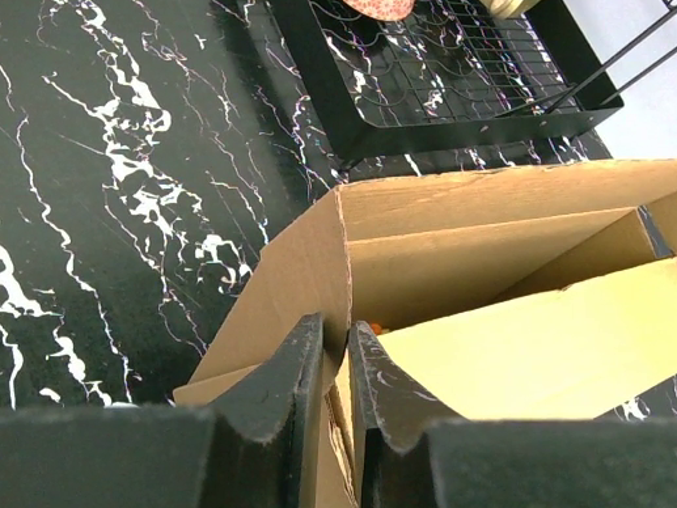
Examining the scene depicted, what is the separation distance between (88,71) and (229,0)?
0.542 feet

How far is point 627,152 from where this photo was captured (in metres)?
0.722

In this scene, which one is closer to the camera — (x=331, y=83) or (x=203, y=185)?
(x=203, y=185)

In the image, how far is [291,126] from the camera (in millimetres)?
456

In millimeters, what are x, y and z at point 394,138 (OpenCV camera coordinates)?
(47, -97, 431)

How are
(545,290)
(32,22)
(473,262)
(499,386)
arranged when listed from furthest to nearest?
1. (32,22)
2. (545,290)
3. (473,262)
4. (499,386)

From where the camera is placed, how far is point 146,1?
1.447 ft

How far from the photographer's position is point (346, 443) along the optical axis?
0.520 feet

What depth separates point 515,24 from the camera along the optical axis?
71.5 cm

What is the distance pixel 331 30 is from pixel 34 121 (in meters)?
0.306

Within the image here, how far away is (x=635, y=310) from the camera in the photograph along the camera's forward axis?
0.837 feet

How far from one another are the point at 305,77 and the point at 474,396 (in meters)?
0.344

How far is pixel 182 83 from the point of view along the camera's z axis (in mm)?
423

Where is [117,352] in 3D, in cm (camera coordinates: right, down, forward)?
(-13.8, 6.2, 31.7)

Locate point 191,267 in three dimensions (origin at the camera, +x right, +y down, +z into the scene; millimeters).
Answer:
(-103, 10, 361)

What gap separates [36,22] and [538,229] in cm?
38.8

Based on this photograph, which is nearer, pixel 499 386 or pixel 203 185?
pixel 499 386

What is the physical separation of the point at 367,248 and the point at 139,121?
0.884 ft

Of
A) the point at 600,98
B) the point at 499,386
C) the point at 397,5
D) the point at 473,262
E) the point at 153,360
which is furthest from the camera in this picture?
the point at 600,98

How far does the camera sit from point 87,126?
370mm

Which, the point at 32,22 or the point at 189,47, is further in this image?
the point at 189,47

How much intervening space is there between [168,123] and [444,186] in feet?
0.998

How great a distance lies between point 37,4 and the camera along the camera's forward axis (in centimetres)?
39.3
